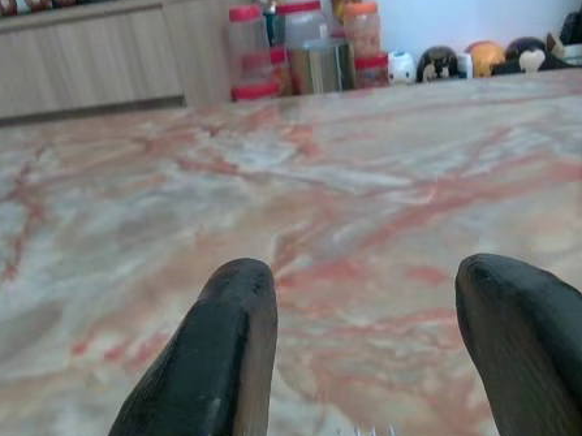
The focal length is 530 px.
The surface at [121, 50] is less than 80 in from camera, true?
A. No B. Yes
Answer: B
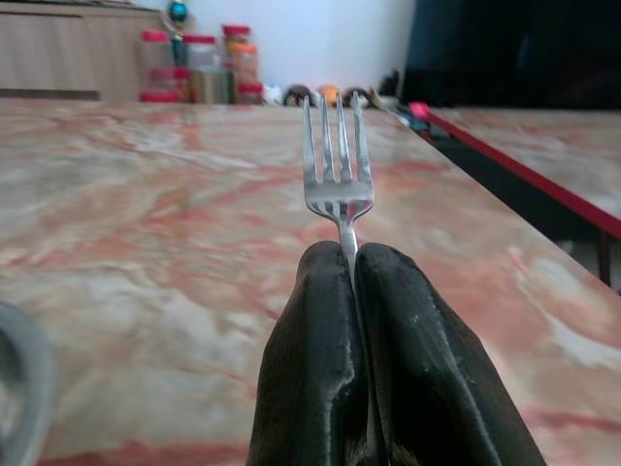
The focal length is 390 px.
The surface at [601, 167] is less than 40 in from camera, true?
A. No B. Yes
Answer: B
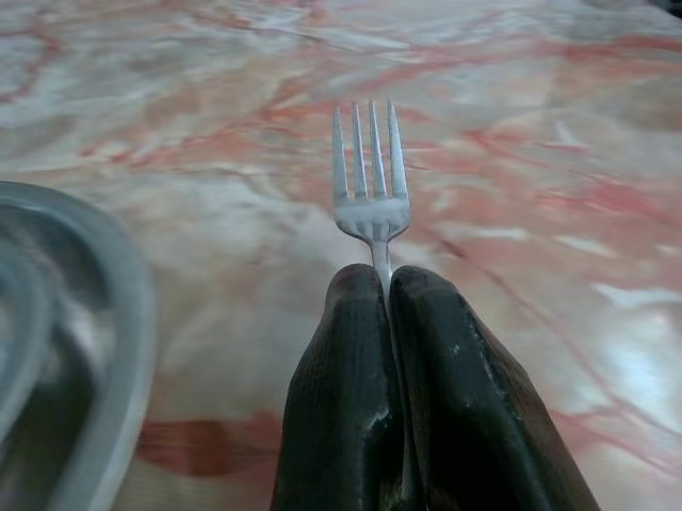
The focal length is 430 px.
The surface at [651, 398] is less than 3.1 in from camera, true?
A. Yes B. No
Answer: B
